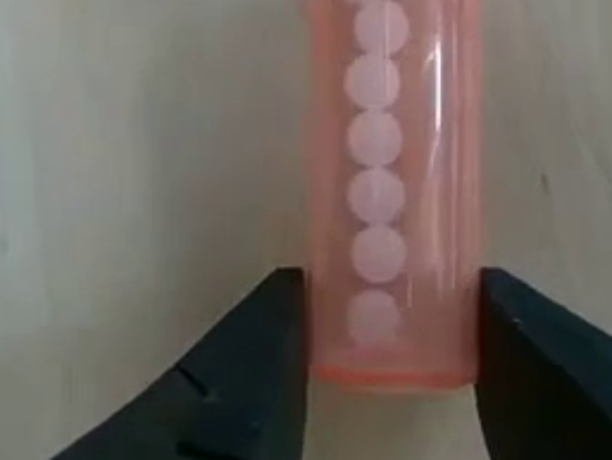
Query: What's the camera depth reading for the spot at pixel [465, 72]?
Result: Looks like 95 millimetres.
Query: In terms of depth, which comes first from the camera: the spot at pixel [277, 294] or the spot at pixel [234, 442]?
Result: I'd say the spot at pixel [234, 442].
Query: the depth at the orange bottle at [394, 146]?
Result: I'd estimate 93 millimetres.
Query: Compared with the spot at pixel [89, 389], is the spot at pixel [232, 332] farther from the camera? Write 1 for yes and 0 for no.
Result: 0
Query: Estimate the camera's range to the spot at pixel [291, 44].
Result: Maybe 111 millimetres.
Query: what depth is the spot at pixel [420, 446] at
Result: Its depth is about 109 millimetres.
